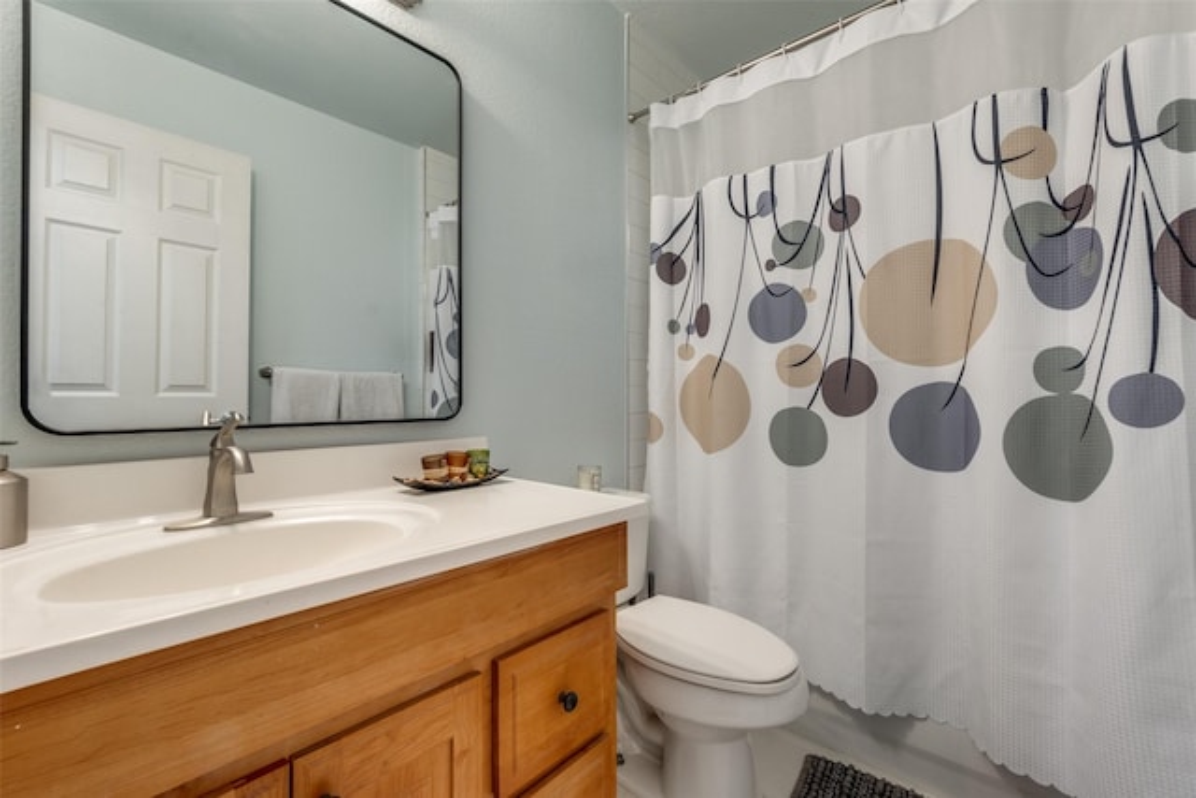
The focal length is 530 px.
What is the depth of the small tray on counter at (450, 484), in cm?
105.5
